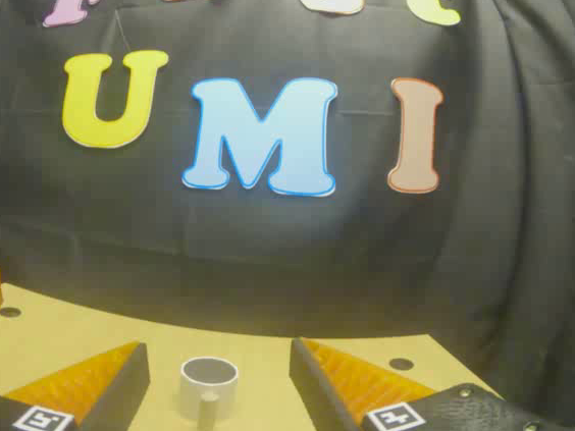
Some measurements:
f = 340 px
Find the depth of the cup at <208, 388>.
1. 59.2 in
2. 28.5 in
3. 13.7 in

3. 13.7 in

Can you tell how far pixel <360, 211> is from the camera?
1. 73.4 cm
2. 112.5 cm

1. 73.4 cm

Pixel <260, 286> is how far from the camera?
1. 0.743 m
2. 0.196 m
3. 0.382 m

1. 0.743 m

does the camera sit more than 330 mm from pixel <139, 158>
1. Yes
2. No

1. Yes

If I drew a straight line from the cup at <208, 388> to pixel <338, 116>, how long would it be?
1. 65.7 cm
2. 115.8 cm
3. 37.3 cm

1. 65.7 cm

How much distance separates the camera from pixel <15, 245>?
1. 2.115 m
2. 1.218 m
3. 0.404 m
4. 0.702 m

4. 0.702 m

